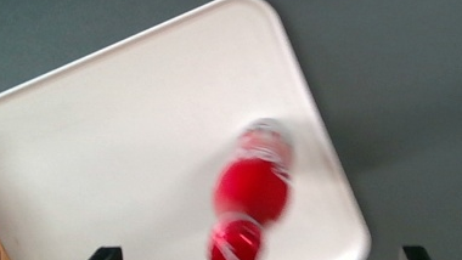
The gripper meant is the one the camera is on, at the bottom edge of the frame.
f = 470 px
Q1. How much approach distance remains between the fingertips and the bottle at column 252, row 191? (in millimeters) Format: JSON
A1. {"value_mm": 119}

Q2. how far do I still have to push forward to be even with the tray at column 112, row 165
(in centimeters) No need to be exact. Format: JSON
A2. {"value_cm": 26}

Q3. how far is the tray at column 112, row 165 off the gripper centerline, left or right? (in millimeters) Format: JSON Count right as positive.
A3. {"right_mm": -147}

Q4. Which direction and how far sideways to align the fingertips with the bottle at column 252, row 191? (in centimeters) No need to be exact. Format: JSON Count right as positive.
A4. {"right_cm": -1}

